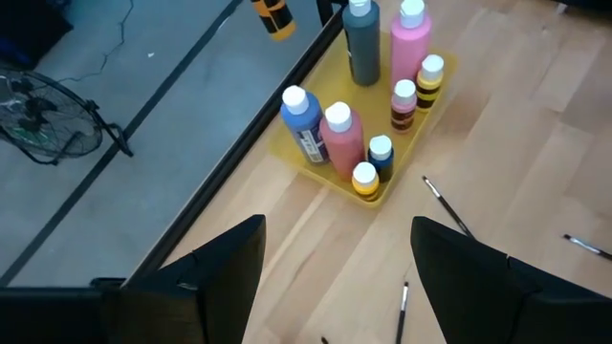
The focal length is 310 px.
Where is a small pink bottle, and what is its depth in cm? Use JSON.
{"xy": [340, 123], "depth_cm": 33.6}
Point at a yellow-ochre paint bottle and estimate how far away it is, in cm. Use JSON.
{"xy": [430, 75], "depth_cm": 41.3}
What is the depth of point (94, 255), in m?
1.51
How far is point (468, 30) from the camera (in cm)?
52.5
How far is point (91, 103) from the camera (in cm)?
143.6
